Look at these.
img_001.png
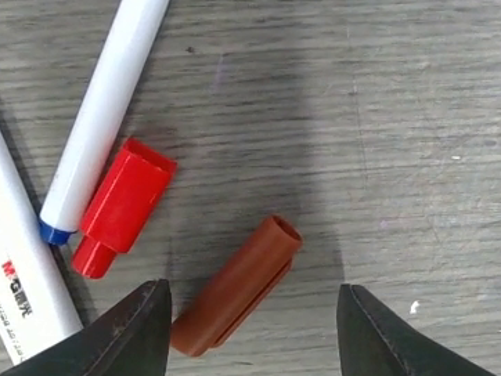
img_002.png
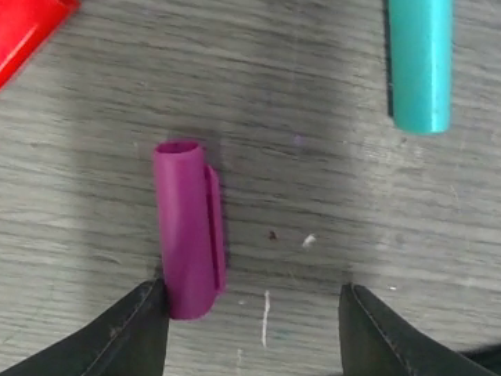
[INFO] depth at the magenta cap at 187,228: 13.3 cm
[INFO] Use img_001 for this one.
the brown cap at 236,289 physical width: 1.3 cm
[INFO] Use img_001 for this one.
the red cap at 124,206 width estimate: 1.3 cm
